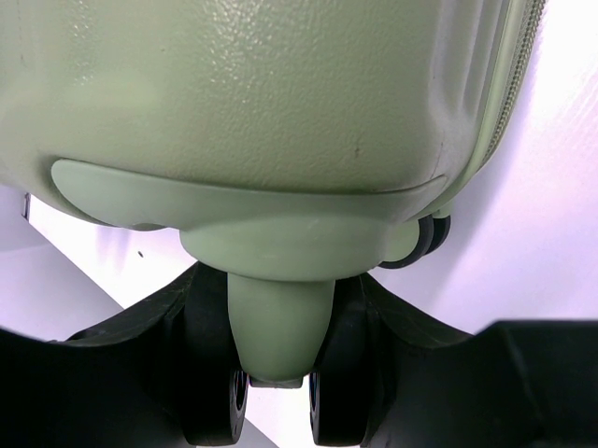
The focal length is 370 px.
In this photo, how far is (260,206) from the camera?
7.2cm

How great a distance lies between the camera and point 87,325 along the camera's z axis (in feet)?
1.771

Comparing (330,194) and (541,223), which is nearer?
(330,194)

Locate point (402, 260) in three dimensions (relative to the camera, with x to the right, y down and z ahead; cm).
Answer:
(6.2, 2.3, 22.9)

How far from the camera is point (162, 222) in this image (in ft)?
0.258

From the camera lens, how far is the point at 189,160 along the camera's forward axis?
66 mm

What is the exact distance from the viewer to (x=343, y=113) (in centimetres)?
6.3

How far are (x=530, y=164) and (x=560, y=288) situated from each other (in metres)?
0.083

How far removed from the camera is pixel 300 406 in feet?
0.198

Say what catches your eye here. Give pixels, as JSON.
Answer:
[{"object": "black caster wheel", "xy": [216, 410]}]

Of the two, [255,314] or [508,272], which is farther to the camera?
[508,272]

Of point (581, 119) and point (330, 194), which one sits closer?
point (330, 194)

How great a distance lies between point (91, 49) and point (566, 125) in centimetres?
25.0

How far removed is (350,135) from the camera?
0.214 ft

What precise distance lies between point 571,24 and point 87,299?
66.7 cm

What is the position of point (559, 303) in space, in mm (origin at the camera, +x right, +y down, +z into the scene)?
(167, 52, 236)

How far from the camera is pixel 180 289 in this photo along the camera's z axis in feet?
0.346

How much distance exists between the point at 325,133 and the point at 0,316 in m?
0.633
